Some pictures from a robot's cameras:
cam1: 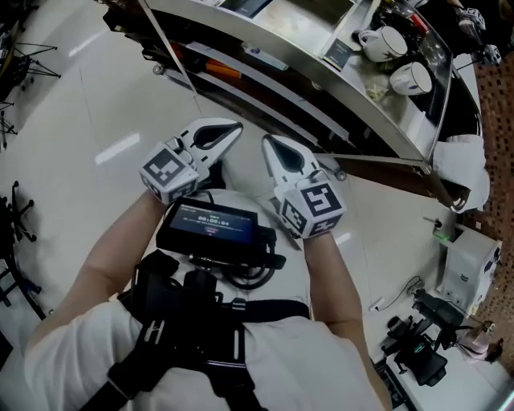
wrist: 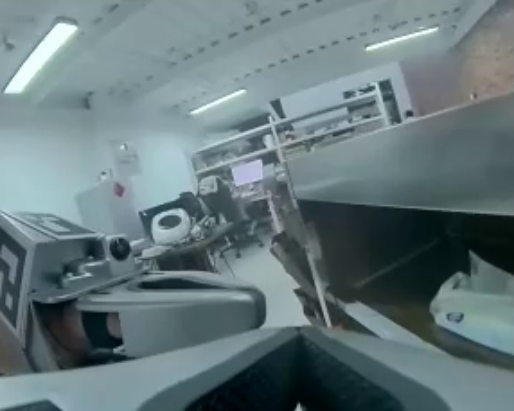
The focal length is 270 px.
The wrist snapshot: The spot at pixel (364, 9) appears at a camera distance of 9 feet.
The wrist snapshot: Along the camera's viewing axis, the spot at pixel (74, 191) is 10 feet out.
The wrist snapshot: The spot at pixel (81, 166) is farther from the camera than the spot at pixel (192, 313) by 10 feet.
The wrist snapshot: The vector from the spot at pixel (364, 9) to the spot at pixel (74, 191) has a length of 14 feet.
